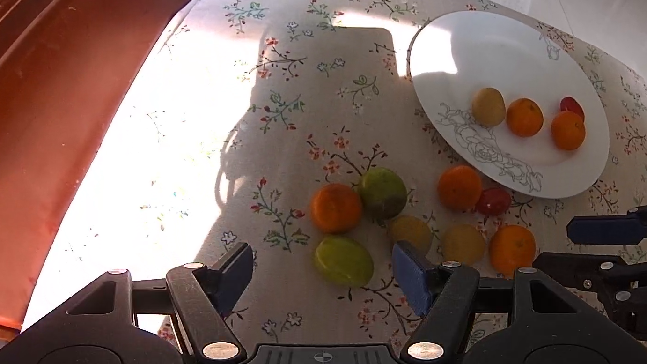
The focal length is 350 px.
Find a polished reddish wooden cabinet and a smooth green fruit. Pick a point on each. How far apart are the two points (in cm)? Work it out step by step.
Polished reddish wooden cabinet: pixel (66, 28), depth ~ 17.9 cm
Smooth green fruit: pixel (343, 259), depth ~ 19.0 cm
Difference across the image ~ 24.0 cm
Depth difference = 19.0 - 17.9 = 1.1 cm
Distance = sqrt(difference across the image**2 + depth difference**2) = sqrt(24.0**2 + 1.1**2) = 24.0 cm
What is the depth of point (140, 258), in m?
0.202
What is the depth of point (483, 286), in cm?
8.9
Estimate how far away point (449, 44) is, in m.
0.291
